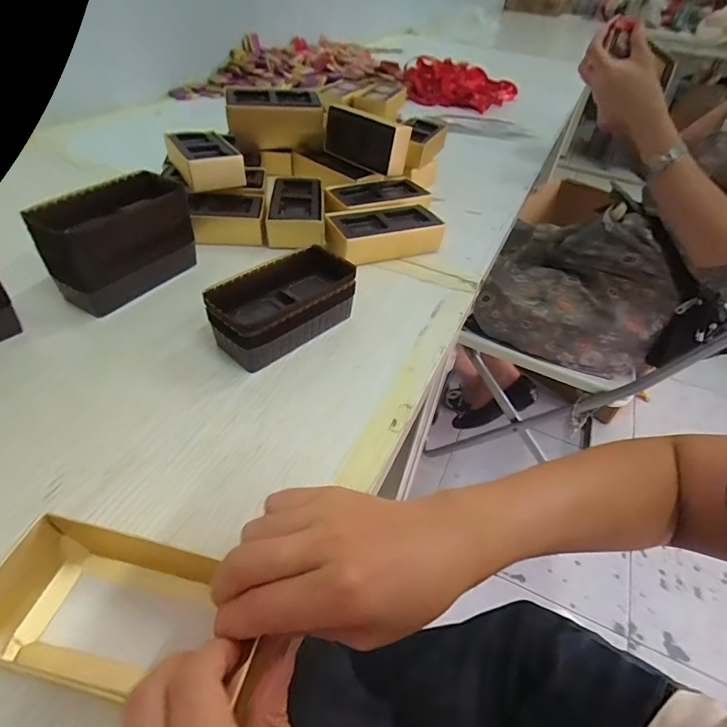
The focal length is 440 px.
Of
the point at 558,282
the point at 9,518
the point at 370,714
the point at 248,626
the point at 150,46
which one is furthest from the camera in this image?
the point at 150,46

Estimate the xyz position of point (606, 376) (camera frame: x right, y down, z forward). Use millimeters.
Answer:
(458, 25, 835)

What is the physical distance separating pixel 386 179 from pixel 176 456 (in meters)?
0.408

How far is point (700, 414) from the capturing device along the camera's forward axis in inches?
53.81

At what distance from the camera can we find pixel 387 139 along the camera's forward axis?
522 millimetres

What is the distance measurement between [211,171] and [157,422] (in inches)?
10.86

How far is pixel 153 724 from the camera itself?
14.6 centimetres

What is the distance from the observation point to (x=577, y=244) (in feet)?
2.773

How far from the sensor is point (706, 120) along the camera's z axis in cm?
73.5

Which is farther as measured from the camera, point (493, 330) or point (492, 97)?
point (492, 97)

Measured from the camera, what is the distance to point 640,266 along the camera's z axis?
29.40 inches

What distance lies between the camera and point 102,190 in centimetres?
37.2

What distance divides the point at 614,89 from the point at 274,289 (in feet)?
2.142

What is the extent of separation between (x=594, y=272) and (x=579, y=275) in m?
0.025

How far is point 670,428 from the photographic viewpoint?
1366mm

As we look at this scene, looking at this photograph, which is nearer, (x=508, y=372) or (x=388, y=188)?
(x=388, y=188)

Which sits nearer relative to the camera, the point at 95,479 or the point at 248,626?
the point at 248,626

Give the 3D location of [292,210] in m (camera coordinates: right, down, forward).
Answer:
(-0.077, -0.165, 0.478)

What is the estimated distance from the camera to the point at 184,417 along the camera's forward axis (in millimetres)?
302

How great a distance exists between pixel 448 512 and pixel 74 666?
0.183m

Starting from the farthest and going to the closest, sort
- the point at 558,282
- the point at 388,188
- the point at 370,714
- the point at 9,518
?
1. the point at 558,282
2. the point at 388,188
3. the point at 370,714
4. the point at 9,518

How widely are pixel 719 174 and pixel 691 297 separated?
0.609 feet

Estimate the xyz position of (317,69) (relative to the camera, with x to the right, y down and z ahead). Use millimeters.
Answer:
(-109, -689, 1042)
